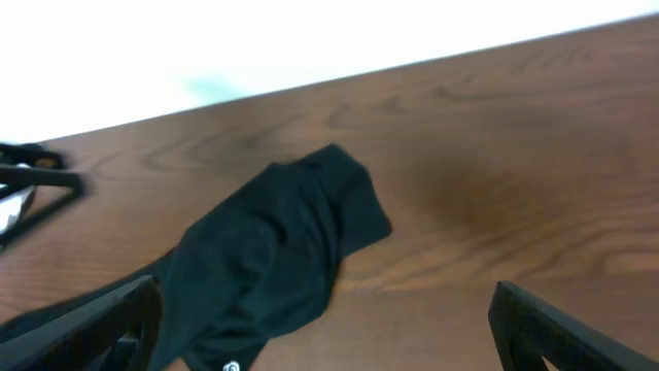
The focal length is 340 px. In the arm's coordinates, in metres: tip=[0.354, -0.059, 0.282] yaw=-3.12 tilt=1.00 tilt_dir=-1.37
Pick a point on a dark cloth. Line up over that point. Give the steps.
Dark cloth: at (245, 274)
Spot straight below the gripper: (406, 364)
Error right in the image: about -0.168 m
Error up in the image: about 0.092 m
Image right, in the arm's axes = (cos(yaw), sin(yaw)) = (cos(-3.12), sin(-3.12)) = (-1.000, -0.022)
Image up, in the arm's axes = (-sin(yaw), cos(yaw)) = (0.022, -1.000)
Move = error right * image right + error up * image up = -0.168 * (-1.000, -0.022) + 0.092 * (0.022, -1.000) = (0.170, -0.088) m
Target = tip + move = (0.354, -0.059) + (0.170, -0.088) = (0.524, -0.147) m
Distance to move = sqrt(0.170^2 + (-0.088)^2) = 0.191 m
Already lined up (within 0.02 m)? 0.191 >= 0.02, so no
